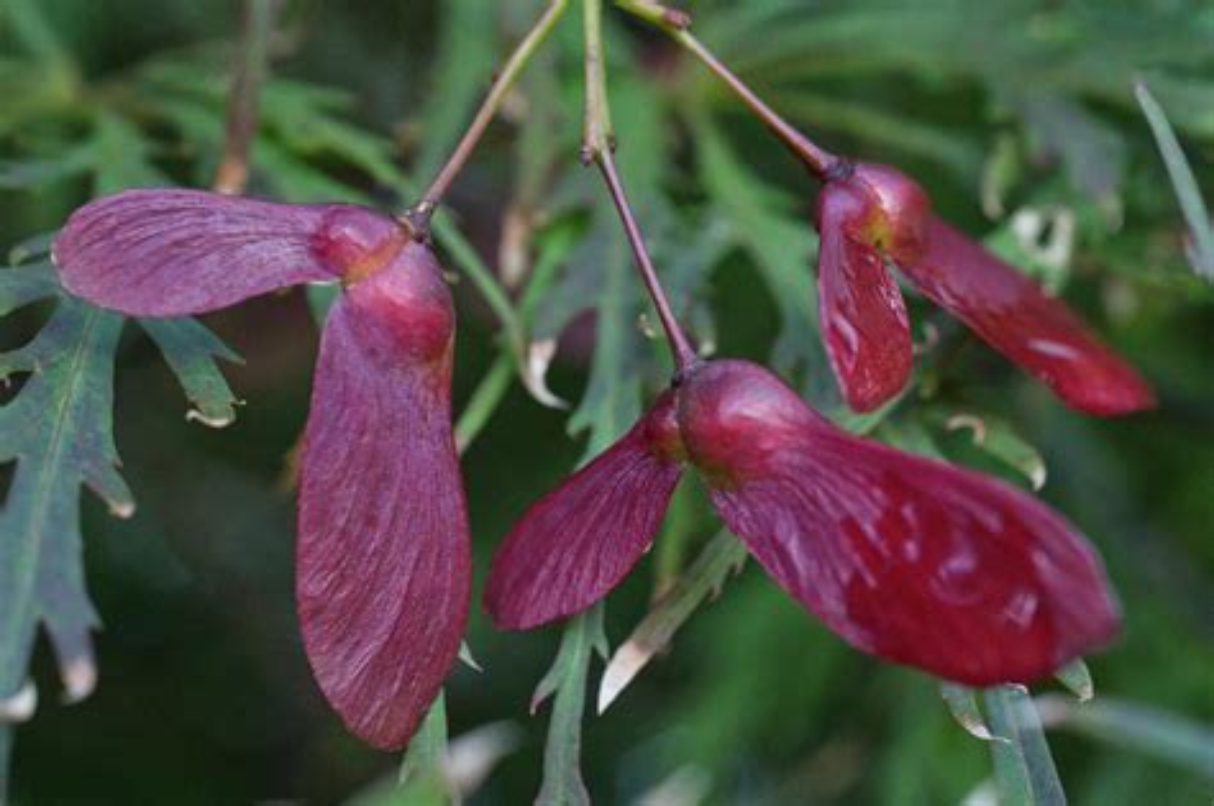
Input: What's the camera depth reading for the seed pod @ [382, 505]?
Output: Approx. 11cm
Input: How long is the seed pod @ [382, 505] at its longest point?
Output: Approx. 2cm
